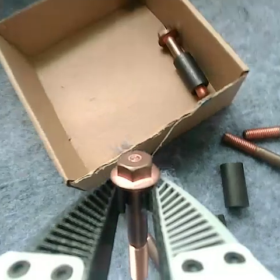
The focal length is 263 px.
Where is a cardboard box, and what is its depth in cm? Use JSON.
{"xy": [44, 122], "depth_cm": 20.0}
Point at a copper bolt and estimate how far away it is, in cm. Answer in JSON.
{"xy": [135, 170], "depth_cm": 10.8}
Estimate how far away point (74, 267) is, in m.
0.072
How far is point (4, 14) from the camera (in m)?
0.289
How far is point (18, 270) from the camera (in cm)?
7.3
